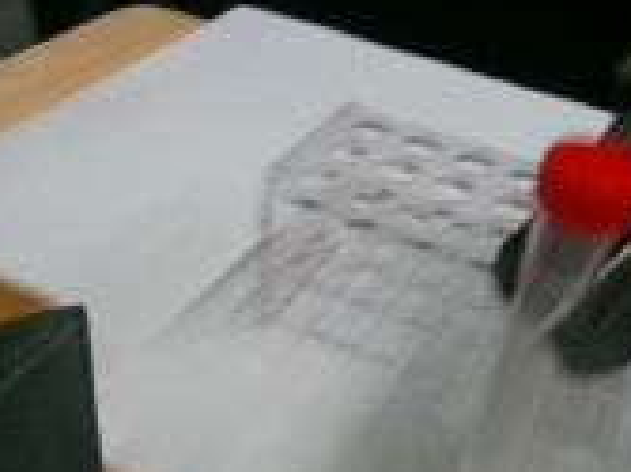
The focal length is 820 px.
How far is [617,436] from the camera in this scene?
0.312m

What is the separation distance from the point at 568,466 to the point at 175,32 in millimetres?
470

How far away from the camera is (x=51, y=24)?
1561mm

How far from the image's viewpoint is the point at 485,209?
1.036 feet

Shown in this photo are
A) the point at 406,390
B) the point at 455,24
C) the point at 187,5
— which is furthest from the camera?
the point at 187,5

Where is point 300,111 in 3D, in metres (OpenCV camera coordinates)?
(-0.008, -0.076, 0.517)

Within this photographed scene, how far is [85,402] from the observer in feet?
0.293

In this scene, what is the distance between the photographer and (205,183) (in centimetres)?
44.5

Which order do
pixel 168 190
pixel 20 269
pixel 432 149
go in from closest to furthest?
1. pixel 432 149
2. pixel 20 269
3. pixel 168 190

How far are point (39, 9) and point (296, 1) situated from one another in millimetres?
506

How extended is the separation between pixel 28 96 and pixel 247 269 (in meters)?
0.247

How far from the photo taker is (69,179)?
44.1cm

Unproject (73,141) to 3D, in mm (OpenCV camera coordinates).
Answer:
(-131, -51, 471)

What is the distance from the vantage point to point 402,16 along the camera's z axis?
3.913ft

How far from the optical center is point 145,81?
21.12 inches

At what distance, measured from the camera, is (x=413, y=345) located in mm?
346

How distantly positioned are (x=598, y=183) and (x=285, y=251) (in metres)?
0.195

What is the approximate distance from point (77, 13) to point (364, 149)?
133.8 cm

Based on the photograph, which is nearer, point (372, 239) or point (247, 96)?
point (372, 239)

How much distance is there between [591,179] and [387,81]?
0.420m

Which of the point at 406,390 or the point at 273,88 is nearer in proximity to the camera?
the point at 406,390

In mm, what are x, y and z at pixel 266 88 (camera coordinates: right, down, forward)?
(-30, -93, 539)

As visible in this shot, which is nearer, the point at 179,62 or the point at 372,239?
the point at 372,239
